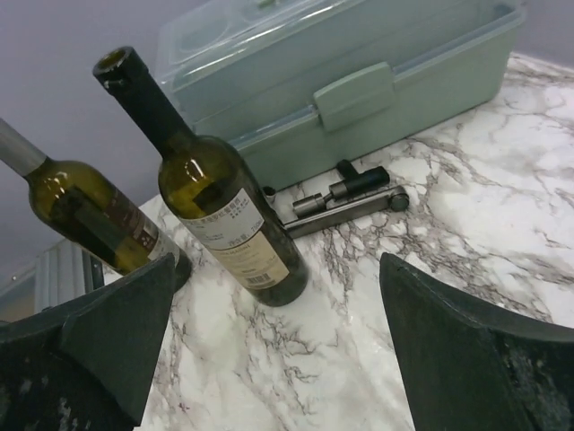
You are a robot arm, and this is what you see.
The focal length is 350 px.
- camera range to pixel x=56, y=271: 0.582 metres
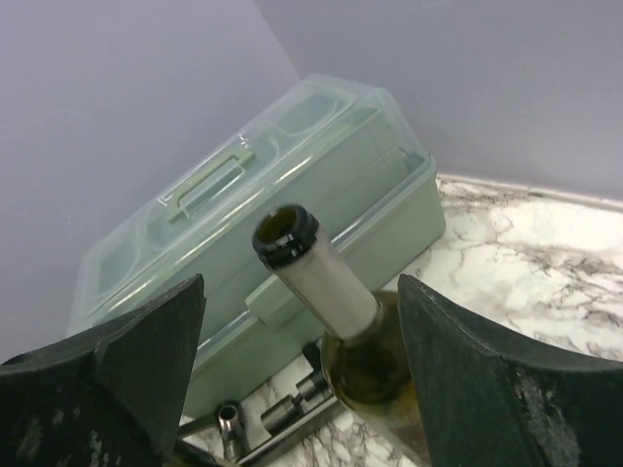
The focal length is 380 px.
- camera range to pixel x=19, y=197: 0.465 metres
